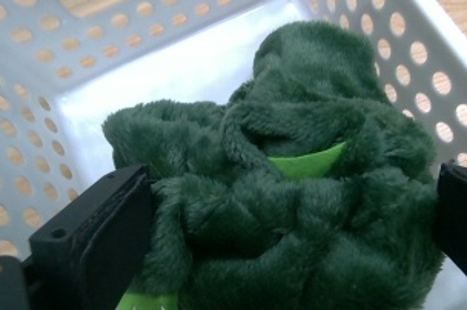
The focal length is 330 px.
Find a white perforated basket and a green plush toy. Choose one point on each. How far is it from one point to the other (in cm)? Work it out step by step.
White perforated basket: at (39, 68), depth ≈ 17.1 cm
Green plush toy: at (292, 260), depth ≈ 8.4 cm
Gap in the image plane ≈ 14.2 cm
Depth gap = 17.1 − 8.4 = 8.7 cm
Straight-line distance = √(gap in the image plane² + depth gap²) = √(14.2² + 8.7²) = 16.7 cm
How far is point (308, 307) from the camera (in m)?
0.086
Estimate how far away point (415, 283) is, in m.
0.085
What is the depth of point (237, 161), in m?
0.093
